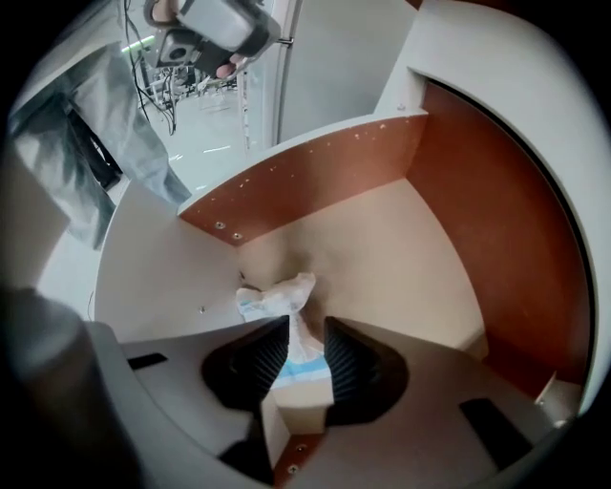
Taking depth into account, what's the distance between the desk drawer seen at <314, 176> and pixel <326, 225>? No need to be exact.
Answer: 3 in
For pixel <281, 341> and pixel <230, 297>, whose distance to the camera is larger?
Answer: pixel <230, 297>
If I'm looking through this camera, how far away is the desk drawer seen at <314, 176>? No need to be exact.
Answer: 6 in
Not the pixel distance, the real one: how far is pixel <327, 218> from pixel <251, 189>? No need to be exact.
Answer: 4 in
